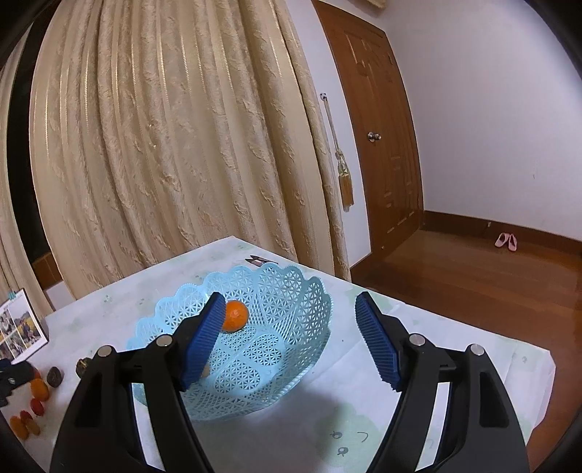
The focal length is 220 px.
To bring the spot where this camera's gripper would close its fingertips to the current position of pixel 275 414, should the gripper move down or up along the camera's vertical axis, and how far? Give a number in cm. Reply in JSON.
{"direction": "down", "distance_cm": 10.6}

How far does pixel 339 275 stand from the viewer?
44.07 inches

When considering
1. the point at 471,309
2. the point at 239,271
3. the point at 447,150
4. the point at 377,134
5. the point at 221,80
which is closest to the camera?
the point at 239,271

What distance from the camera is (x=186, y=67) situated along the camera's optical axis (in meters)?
0.618

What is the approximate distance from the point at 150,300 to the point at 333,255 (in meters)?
0.867

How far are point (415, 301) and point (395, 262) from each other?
1.677 ft

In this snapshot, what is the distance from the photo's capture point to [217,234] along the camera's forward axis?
0.857m

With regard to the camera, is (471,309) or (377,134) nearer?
(471,309)

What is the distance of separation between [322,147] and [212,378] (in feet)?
3.030

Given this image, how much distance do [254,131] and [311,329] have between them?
0.775 meters

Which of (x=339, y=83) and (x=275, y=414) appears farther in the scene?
(x=339, y=83)

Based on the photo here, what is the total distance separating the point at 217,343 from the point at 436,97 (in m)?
2.374

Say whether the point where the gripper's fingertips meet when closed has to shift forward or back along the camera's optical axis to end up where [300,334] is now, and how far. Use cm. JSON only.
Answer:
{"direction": "forward", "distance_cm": 8.1}

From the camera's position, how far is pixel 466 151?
143.5 cm

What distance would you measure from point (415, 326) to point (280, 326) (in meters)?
0.148

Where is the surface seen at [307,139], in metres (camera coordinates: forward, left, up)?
(0.883, -0.080, 0.419)

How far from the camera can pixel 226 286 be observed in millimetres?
286

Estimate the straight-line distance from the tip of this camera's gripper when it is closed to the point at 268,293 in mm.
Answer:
148

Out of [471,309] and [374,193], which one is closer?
[471,309]

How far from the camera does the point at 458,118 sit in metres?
1.358

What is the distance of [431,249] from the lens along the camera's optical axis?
167.9 centimetres

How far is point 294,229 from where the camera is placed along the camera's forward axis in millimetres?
982

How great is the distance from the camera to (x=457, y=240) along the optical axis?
1.659 m

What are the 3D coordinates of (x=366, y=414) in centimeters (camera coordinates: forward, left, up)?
(12.2, -5.9, -13.2)

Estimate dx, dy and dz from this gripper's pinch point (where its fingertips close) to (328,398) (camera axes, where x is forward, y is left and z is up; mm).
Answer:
(17, -31, -93)

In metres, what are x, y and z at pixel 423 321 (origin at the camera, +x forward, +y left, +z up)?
(0.192, -0.141, -0.086)

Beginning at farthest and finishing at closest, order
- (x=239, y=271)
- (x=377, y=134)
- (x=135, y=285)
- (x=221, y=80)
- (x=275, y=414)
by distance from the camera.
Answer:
1. (x=377, y=134)
2. (x=221, y=80)
3. (x=135, y=285)
4. (x=239, y=271)
5. (x=275, y=414)
